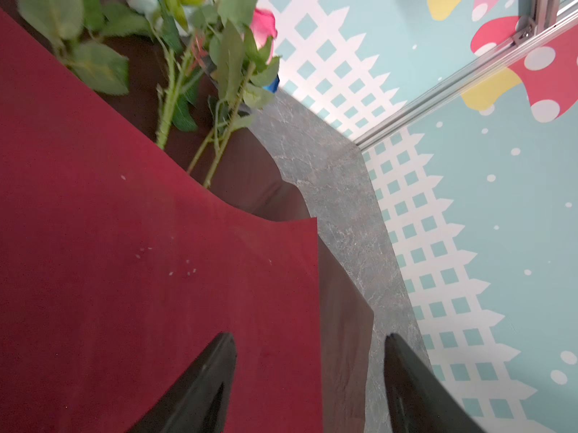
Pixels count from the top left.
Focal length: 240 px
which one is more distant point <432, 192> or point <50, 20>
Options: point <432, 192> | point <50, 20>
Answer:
point <432, 192>
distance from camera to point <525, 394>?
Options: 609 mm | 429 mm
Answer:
429 mm
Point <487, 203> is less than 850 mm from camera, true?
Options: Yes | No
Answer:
Yes
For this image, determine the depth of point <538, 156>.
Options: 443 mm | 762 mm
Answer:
443 mm
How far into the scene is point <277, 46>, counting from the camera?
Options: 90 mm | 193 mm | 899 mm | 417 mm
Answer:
417 mm
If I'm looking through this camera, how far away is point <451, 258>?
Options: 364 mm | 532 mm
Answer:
532 mm
